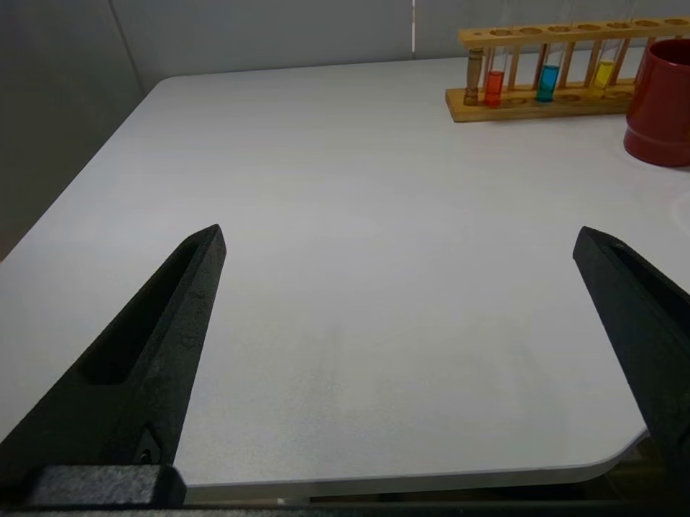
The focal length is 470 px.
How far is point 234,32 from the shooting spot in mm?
664

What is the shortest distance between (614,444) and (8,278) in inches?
17.07

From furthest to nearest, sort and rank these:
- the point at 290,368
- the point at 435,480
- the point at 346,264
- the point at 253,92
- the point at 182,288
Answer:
1. the point at 253,92
2. the point at 346,264
3. the point at 290,368
4. the point at 435,480
5. the point at 182,288

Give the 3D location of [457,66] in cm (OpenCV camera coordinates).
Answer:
(16.1, -27.3, 64.9)

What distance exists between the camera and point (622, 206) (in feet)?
1.234

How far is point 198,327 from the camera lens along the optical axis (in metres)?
0.109

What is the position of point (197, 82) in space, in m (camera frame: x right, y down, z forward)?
(-0.215, -0.258, 0.685)

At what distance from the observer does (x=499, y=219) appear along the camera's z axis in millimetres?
378

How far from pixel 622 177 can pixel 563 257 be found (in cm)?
13.9

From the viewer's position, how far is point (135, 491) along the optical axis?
2.45 inches

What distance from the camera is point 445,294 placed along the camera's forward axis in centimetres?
31.9

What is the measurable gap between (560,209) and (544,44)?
214 mm

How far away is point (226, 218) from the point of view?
412 mm

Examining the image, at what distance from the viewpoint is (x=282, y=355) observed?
29.2 centimetres

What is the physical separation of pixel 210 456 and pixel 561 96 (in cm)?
50.8

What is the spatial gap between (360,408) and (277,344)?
2.85 inches

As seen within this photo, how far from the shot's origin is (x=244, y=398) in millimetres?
269

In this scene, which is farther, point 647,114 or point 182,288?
point 647,114

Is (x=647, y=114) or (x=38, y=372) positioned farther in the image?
(x=647, y=114)

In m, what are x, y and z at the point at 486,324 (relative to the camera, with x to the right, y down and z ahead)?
(0.092, 0.043, 0.294)

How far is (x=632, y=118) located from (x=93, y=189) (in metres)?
0.532

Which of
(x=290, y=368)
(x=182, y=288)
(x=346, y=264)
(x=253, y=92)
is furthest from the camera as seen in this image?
(x=253, y=92)
